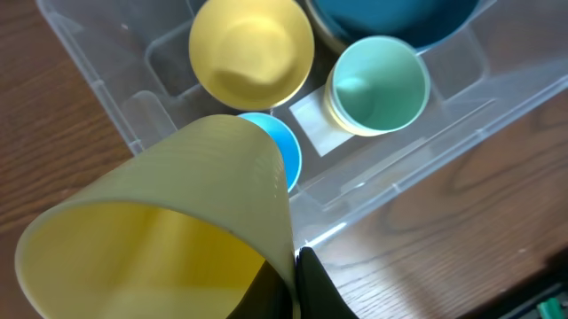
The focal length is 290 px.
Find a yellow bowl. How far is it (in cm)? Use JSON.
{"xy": [251, 36], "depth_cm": 31.4}
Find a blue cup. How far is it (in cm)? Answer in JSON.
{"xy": [421, 21], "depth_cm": 30.3}
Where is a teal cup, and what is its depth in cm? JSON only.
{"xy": [377, 85], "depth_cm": 29.7}
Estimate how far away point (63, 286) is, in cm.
9.6
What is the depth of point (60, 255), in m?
0.095
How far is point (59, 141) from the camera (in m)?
0.336
